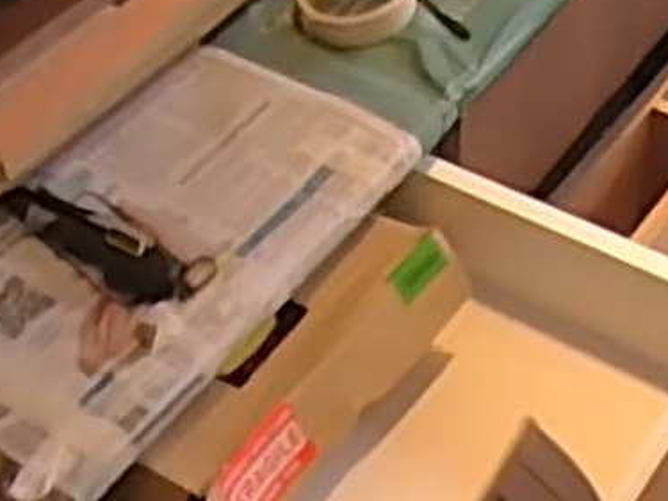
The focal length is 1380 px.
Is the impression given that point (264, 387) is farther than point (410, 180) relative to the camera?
No

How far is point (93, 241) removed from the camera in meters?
0.92

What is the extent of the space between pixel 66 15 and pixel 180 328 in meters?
0.33

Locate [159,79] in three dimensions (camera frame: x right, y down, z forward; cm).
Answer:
(-12.7, -12.5, 102.4)

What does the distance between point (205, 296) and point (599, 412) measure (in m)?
0.29

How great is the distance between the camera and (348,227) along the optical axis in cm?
93.8

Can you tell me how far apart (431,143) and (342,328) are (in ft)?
0.53

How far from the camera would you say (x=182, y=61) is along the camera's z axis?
103.7 cm

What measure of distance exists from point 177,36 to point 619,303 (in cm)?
38.4

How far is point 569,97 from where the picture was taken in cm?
116.9

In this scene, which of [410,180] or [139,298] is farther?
[410,180]

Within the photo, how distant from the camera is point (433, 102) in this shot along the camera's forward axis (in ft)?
3.27

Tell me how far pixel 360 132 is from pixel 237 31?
0.15 metres

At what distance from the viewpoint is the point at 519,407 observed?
977 millimetres

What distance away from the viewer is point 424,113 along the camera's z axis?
39.07 inches

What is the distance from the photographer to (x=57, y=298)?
887 mm

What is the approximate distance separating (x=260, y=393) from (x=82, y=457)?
0.13m

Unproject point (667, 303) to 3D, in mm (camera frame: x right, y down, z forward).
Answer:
(231, 37, 944)

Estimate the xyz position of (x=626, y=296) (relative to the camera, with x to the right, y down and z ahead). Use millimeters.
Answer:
(205, 32, 957)

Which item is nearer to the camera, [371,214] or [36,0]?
[371,214]

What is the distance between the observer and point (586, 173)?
56.37 inches
